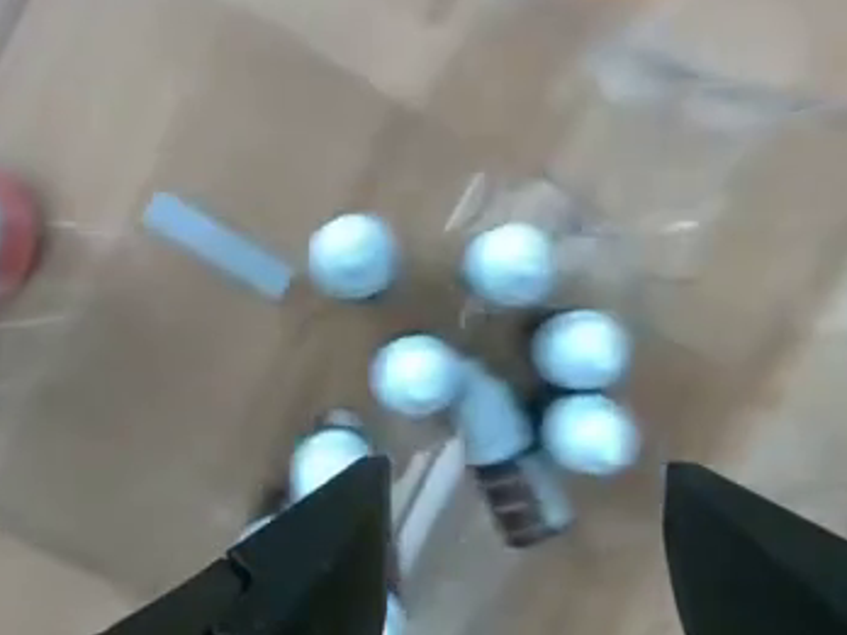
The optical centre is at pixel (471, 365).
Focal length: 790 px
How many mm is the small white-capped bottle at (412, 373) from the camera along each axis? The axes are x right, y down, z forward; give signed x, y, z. (-13, 2, 169)
